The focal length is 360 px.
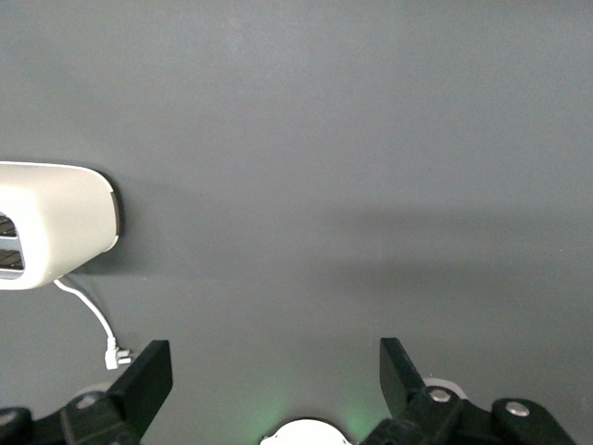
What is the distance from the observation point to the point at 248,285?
22.66 inches

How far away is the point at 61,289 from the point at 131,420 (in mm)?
605

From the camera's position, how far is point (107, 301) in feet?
1.992

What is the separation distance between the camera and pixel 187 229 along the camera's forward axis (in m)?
0.555

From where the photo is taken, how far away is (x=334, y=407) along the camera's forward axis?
0.635 m

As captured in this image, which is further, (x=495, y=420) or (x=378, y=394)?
(x=378, y=394)

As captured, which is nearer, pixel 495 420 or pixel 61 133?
pixel 495 420

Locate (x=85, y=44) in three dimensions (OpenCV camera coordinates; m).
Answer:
(-0.291, -0.248, 0.485)

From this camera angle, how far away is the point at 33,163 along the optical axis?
529 mm

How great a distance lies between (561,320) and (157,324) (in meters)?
0.651

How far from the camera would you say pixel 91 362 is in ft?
2.139

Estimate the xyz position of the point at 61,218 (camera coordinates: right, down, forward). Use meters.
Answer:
(-0.283, -0.010, 0.424)

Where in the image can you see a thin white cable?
(101, 318)

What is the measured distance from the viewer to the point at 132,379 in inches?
4.68

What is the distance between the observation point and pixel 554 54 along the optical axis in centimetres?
44.2

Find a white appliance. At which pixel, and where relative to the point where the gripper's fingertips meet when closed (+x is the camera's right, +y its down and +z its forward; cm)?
(56, 227), offset (-27.3, -6.1, 25.1)

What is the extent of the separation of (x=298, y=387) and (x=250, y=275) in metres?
0.225

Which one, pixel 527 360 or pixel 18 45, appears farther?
pixel 527 360

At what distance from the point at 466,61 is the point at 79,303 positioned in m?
0.703
